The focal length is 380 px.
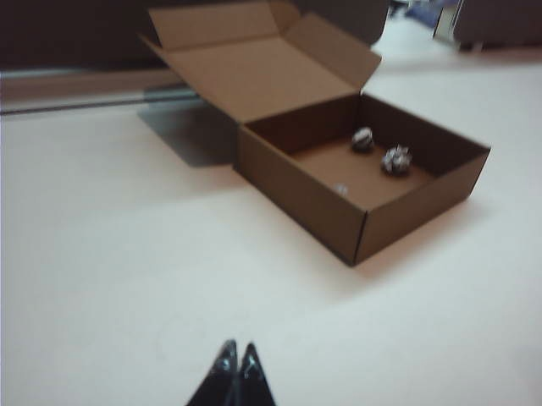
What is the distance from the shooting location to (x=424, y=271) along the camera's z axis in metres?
0.352

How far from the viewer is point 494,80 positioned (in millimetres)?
792

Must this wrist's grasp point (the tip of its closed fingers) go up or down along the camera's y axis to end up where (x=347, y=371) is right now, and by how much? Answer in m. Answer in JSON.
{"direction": "down", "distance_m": 0.079}

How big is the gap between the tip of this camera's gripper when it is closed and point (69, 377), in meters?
0.215

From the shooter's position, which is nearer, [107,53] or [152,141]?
[152,141]

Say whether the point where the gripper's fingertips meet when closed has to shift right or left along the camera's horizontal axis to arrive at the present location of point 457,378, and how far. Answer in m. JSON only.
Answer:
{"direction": "right", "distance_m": 0.135}

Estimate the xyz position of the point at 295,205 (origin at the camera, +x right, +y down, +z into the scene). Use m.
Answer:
(0.018, 0.001, 0.383)

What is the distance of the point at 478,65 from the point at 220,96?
68.2 centimetres

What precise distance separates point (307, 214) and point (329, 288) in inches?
3.09

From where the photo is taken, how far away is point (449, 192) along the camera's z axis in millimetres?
403

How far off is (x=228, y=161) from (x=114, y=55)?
0.342 m

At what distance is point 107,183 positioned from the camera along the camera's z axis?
0.420 metres

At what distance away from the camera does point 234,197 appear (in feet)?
1.367

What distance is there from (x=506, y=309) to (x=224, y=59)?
17.46 inches

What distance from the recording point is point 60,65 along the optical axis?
633mm

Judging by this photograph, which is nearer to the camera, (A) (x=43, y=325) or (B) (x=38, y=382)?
(B) (x=38, y=382)

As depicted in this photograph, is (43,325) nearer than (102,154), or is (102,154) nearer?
(43,325)

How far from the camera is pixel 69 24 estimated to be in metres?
0.600

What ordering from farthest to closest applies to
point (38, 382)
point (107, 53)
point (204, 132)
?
point (107, 53) > point (204, 132) > point (38, 382)

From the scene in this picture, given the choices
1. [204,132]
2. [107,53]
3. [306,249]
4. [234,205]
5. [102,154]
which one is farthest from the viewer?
[107,53]

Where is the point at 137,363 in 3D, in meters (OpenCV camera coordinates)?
(-0.096, 0.109, 0.263)

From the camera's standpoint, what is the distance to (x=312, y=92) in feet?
1.647

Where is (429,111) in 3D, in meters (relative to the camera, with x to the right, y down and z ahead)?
(0.252, -0.155, 0.642)

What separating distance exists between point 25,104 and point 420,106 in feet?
2.001

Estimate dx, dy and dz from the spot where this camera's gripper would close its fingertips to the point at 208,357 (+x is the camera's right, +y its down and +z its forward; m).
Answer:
(-0.039, 0.070, 0.175)

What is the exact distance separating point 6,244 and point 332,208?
288 millimetres

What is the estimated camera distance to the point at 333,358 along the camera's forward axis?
0.277 m
